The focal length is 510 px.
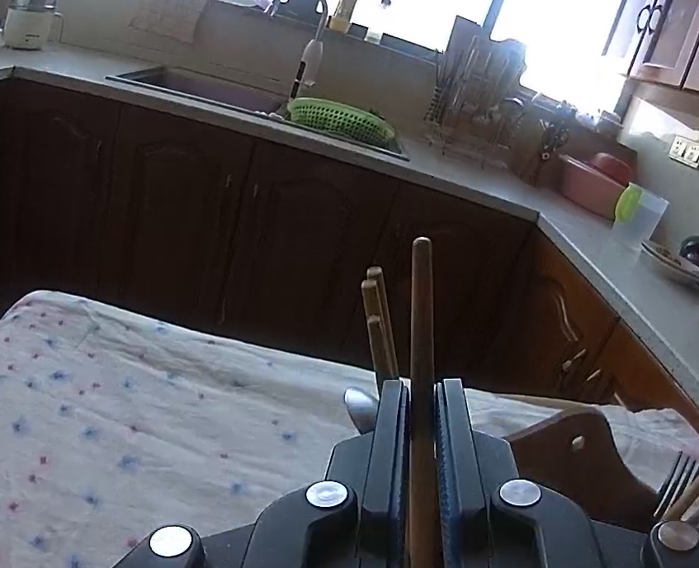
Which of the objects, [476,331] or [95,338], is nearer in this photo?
[95,338]

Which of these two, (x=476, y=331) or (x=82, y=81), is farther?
(x=476, y=331)

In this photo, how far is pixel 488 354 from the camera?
1291 millimetres

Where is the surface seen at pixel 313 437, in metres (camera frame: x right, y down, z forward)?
(-0.031, 0.121, 0.390)

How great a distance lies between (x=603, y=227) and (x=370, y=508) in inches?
56.44

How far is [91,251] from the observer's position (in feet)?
4.009

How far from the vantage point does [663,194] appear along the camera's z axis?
4.779ft

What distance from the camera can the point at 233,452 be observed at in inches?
13.90

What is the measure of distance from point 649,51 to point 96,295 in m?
1.765

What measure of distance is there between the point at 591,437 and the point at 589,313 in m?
0.788

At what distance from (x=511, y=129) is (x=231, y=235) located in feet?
2.955

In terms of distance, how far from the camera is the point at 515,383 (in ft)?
3.637

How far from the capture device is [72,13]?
140.7cm

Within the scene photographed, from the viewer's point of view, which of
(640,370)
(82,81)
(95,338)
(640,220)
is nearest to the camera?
(95,338)

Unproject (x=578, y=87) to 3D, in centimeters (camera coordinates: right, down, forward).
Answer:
(86.5, -76.1, 171.2)

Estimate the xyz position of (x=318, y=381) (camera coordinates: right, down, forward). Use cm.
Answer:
(-2.9, 8.6, 44.9)

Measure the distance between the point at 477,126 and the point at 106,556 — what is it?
4.824 feet

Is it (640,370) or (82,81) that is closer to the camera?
(640,370)

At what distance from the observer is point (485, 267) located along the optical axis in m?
1.267

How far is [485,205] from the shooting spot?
1193 mm

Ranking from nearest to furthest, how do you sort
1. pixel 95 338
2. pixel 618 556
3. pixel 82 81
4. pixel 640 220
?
pixel 618 556
pixel 95 338
pixel 82 81
pixel 640 220

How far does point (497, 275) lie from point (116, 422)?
3.600ft

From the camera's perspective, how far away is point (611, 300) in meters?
0.826
